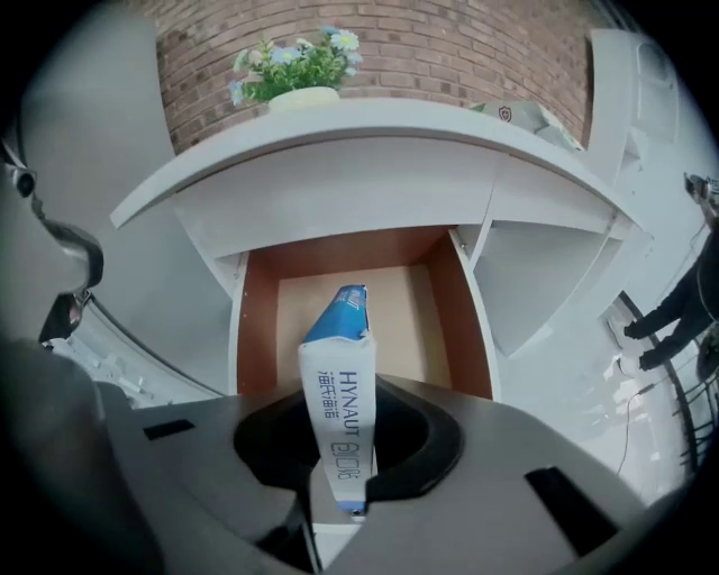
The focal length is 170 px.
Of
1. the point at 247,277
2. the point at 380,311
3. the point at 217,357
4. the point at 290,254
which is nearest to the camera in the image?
the point at 247,277

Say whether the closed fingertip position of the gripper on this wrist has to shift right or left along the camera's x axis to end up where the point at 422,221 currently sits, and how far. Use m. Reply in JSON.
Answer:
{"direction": "right", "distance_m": 0.069}

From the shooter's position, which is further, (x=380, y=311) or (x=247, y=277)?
(x=380, y=311)

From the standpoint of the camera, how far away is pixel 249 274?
0.204m

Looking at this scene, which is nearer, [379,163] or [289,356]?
[379,163]

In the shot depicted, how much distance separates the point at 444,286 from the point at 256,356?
0.947 feet

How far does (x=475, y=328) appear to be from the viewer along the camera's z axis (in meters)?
0.177

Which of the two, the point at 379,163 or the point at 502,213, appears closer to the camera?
the point at 379,163

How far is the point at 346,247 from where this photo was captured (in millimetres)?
248

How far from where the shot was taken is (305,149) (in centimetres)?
9.4

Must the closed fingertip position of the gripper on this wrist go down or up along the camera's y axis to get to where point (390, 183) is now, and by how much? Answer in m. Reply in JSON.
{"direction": "up", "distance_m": 0.137}

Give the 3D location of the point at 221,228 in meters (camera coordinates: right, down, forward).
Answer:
(-0.126, -0.056, 0.127)

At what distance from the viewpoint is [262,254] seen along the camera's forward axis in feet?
0.755

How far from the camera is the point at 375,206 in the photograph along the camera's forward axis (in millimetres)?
135

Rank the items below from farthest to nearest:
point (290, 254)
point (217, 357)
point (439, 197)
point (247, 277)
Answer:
1. point (217, 357)
2. point (290, 254)
3. point (247, 277)
4. point (439, 197)

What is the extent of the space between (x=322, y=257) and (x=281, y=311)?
0.116m

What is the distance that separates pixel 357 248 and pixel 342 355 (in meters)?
0.211

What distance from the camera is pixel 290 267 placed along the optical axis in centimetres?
26.9

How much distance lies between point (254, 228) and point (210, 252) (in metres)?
0.066

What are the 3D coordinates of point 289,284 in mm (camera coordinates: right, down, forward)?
(-123, -8, 290)

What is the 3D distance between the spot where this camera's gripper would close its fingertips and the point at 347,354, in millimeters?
54

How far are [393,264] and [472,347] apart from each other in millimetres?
184

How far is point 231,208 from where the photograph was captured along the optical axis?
0.116 m

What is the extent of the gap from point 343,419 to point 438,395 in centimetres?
4.8

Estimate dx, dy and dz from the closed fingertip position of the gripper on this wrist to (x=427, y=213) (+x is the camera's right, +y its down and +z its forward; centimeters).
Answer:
(7.2, -12.3, 3.9)

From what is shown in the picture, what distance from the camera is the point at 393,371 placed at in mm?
241

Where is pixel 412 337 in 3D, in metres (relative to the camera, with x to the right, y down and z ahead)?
(0.088, 0.079, 0.262)
